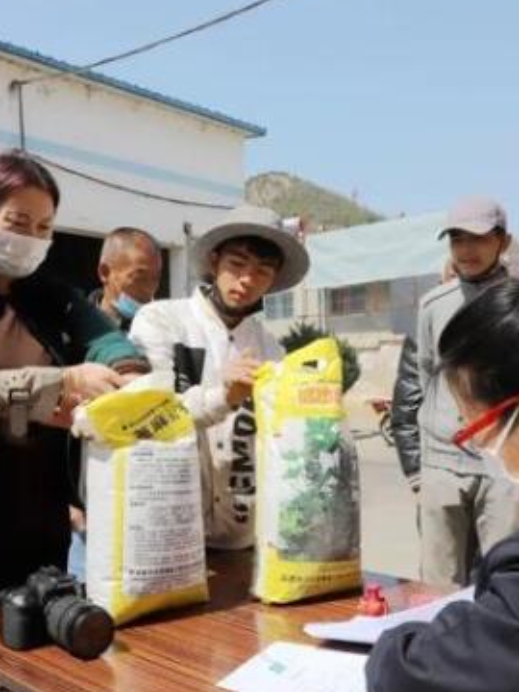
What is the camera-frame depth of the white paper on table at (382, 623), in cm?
128.4
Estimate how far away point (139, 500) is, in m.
1.340
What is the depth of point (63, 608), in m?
1.271
